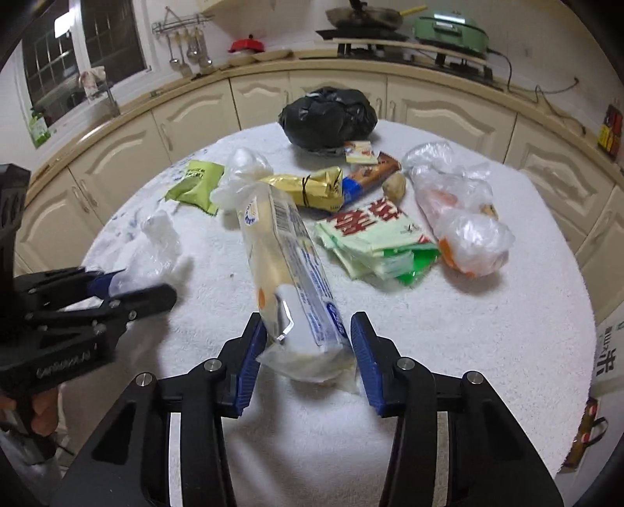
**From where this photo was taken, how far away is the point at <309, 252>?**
around 13.6 centimeters

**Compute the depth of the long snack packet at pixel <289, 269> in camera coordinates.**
around 11.3 centimeters

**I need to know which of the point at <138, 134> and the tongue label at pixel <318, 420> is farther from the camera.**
There isn't a tongue label in this view.

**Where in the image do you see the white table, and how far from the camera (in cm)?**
<488, 332>, 11.4 centimeters

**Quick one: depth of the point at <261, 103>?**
around 93.6 centimeters

